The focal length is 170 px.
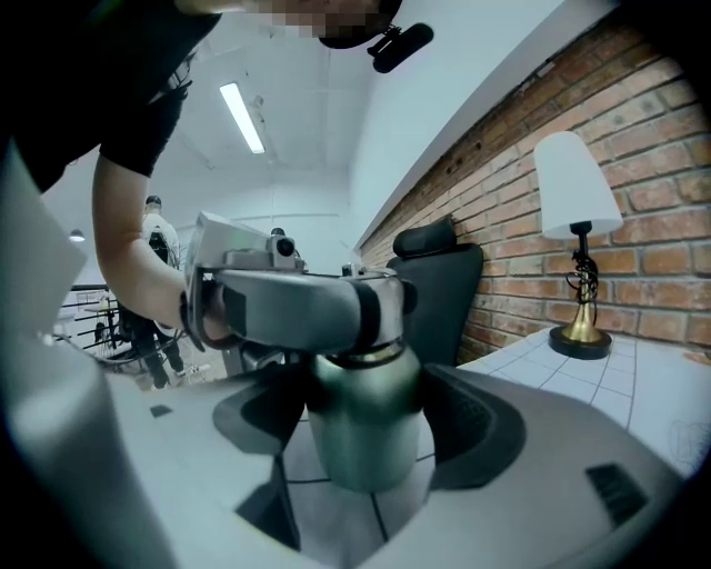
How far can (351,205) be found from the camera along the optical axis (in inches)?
114.22

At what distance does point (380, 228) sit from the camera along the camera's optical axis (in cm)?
178.5

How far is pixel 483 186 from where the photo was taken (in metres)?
0.483

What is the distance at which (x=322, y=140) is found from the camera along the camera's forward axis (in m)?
2.469

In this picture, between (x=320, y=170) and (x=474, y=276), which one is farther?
(x=320, y=170)

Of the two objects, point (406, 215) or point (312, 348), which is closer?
point (312, 348)

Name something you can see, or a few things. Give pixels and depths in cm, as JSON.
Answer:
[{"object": "dull-green metal bottle", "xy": [363, 428], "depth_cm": 7.8}]

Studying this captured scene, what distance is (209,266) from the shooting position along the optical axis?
94mm

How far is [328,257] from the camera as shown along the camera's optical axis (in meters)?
3.074

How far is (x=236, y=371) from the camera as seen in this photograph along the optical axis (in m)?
0.110

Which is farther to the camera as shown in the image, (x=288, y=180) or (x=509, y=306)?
(x=288, y=180)

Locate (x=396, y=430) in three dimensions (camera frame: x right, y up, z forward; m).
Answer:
(0.021, -0.090, 0.081)

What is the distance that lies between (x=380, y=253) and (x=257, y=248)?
175.5 cm

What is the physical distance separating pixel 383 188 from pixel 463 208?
72.2 cm

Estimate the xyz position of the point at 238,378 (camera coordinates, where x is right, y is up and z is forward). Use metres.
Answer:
(-0.060, -0.047, 0.065)

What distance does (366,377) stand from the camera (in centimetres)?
8.1

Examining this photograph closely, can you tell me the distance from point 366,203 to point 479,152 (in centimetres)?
138.3

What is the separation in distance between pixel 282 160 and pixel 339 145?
4.112 feet
